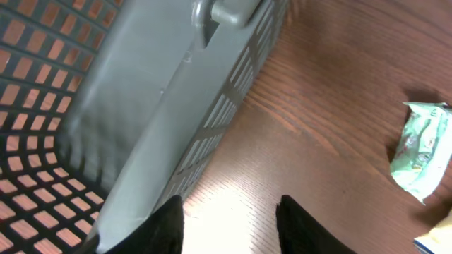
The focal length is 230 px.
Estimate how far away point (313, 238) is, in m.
0.061
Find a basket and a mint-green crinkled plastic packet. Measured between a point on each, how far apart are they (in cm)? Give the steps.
Basket: at (128, 73), depth ≈ 35.2 cm
Mint-green crinkled plastic packet: at (424, 149), depth ≈ 26.6 cm
Offset in the image plane ≈ 40.0 cm
Depth offset = 35.2 − 26.6 = 8.6 cm
Total distance = √(offset in the image plane² + depth offset²) = √(40.0² + 8.6²) = 40.9 cm
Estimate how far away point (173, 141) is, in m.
0.142
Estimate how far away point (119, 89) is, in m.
0.354
